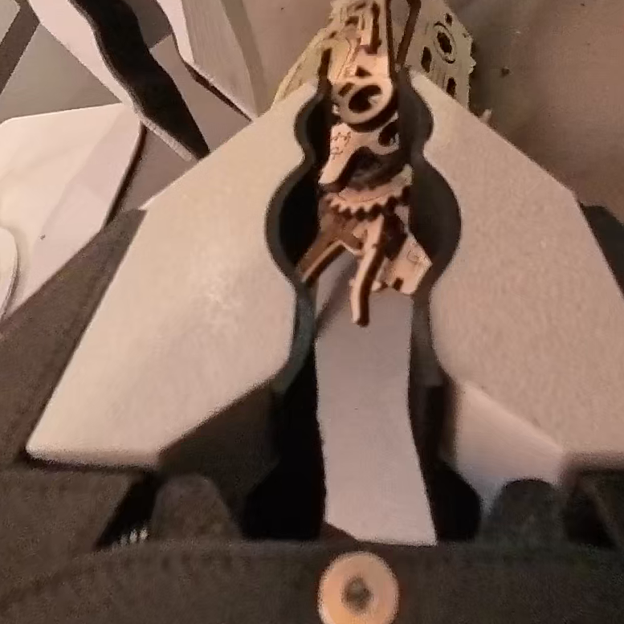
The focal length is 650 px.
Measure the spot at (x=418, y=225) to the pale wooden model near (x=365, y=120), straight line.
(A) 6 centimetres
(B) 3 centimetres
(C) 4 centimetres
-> C
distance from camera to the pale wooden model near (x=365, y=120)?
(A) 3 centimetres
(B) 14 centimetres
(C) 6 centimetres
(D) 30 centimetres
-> B
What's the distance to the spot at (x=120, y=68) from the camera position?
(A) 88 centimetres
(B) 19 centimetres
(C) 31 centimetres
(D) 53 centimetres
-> B
